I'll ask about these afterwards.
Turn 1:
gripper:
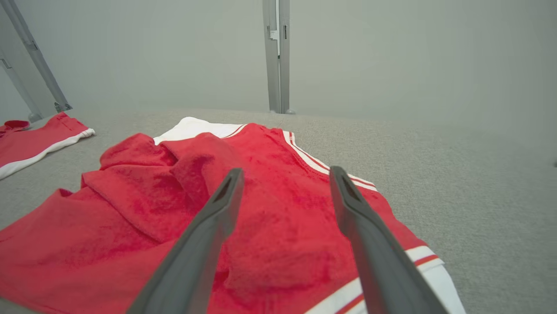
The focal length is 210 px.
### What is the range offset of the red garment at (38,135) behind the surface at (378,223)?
32.0 centimetres

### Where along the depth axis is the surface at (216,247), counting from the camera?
7.4 centimetres

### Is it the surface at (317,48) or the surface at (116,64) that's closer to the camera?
the surface at (317,48)

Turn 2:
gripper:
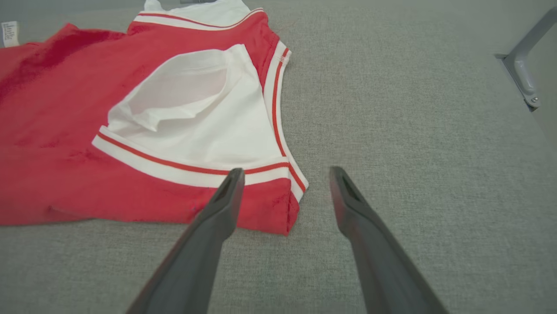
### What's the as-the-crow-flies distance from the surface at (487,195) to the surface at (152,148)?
26.1 centimetres

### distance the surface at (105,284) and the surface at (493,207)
28.8 centimetres

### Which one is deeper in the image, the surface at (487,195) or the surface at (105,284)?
the surface at (487,195)

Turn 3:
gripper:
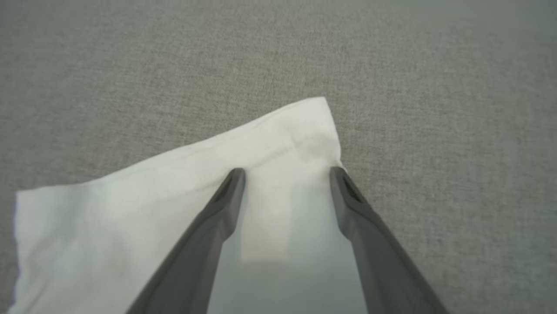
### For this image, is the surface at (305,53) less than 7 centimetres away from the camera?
no

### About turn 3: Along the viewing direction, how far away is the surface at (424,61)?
12.3 centimetres

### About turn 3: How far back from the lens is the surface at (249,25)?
13.3 centimetres

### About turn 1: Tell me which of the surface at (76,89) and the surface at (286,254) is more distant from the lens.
the surface at (76,89)

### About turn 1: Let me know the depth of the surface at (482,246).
18.8 centimetres

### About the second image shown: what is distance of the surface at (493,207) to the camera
15.9 centimetres

